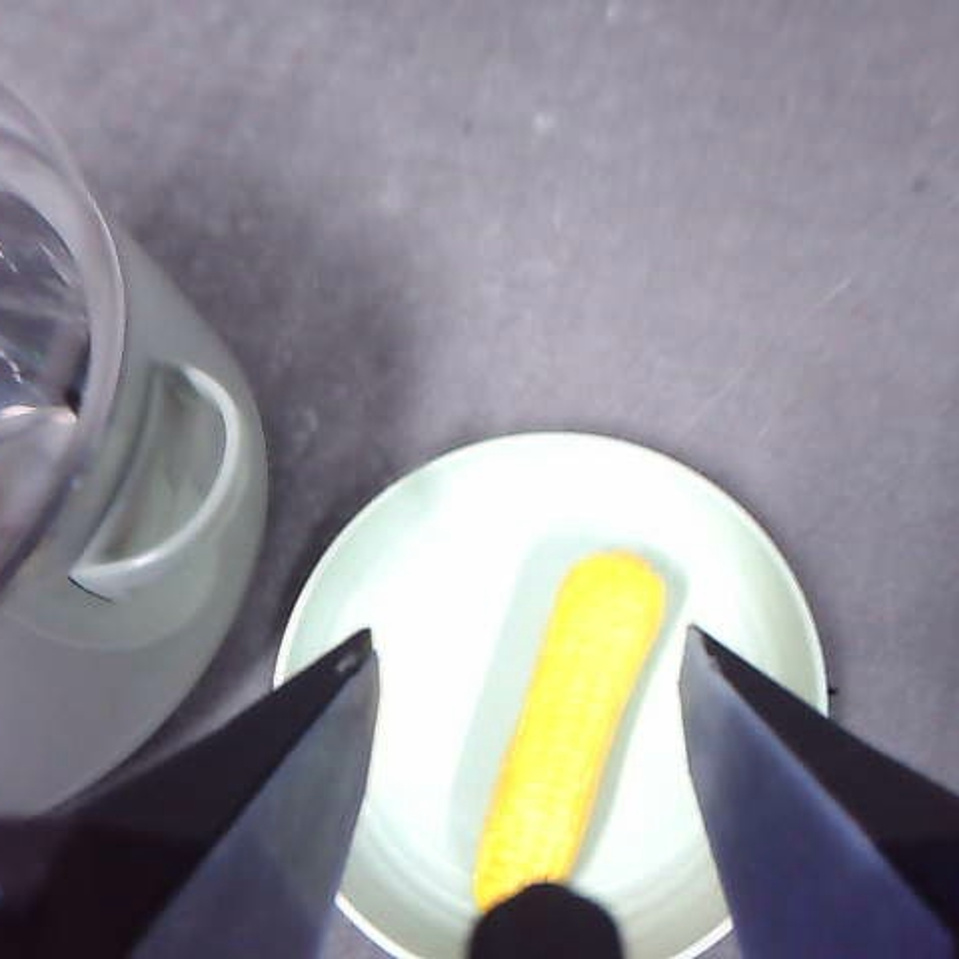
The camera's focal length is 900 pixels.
What's the along-axis gap between the gripper tips and the plate at 756,580?
7.4 inches.
hmm, the plate at 756,580... left of my hand or right?
Right.
